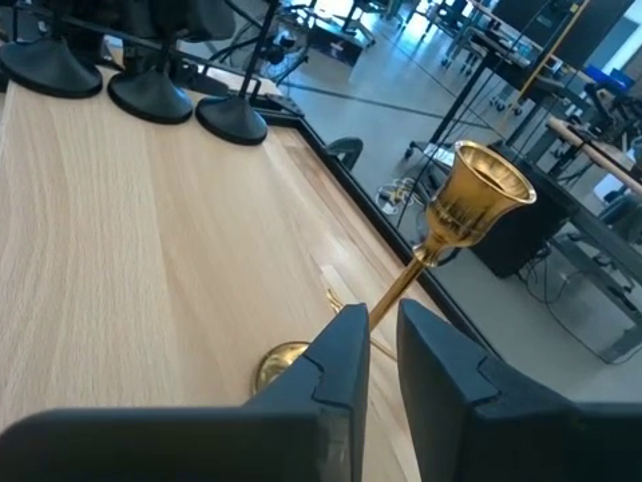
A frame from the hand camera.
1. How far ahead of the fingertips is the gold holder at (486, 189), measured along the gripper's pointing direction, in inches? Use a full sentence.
Moving straight along its axis, the tool tip reaches the level of the gold holder at (486, 189) after 1.9 inches.
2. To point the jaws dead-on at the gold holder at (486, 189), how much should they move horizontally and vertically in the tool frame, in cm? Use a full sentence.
The alignment correction needed for the gold holder at (486, 189) in the tool frame is 3.8 centimetres to the right and 2.1 centimetres up.
